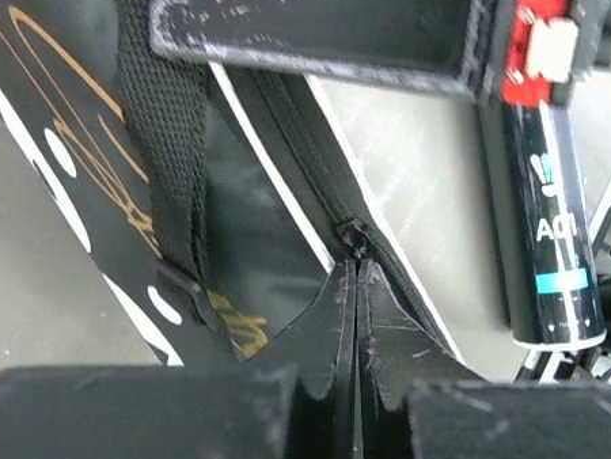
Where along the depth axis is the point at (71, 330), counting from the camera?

Around 31.9 cm.

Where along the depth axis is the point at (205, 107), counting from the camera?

Around 13.6 cm.

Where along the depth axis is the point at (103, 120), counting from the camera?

Around 16.6 cm.

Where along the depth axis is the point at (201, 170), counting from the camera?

Around 14.7 cm.

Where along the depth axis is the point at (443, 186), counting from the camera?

Around 40.2 cm.

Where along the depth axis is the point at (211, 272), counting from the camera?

Around 17.6 cm.

